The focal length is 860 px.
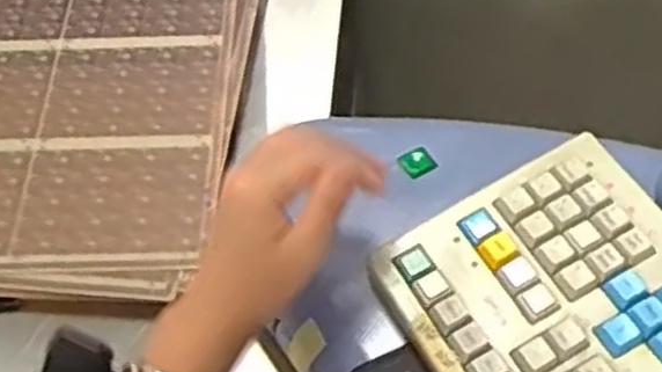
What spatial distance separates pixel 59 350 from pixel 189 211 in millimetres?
237

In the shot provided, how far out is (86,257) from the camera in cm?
63.7

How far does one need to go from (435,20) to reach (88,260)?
1.825 feet

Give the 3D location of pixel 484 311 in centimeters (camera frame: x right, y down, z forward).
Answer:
(8.4, 6.9, 46.8)

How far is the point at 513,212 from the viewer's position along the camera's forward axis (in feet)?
1.630

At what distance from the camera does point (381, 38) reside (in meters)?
1.058

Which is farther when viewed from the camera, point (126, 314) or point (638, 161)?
point (126, 314)

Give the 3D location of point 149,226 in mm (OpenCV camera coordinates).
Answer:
(-136, 31, 654)

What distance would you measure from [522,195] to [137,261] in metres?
0.289

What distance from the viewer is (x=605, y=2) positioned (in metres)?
0.992

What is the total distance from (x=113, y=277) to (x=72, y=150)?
12.4 cm

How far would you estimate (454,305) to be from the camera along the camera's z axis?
0.472m

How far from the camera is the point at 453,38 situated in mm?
1050

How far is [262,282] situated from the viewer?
445 mm

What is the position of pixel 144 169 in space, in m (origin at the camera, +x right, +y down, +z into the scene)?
(-0.147, -0.013, 0.682)

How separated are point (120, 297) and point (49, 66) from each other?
23.5 cm

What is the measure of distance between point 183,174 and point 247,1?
7.62 inches

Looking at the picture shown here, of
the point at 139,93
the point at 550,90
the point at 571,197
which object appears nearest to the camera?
the point at 571,197

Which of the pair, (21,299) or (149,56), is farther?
(149,56)

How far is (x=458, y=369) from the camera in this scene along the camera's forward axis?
0.456 meters

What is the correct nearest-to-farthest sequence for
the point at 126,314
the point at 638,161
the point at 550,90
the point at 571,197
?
the point at 571,197 → the point at 638,161 → the point at 126,314 → the point at 550,90

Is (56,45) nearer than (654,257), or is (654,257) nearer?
(654,257)

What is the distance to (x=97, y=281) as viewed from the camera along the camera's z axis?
0.630 m
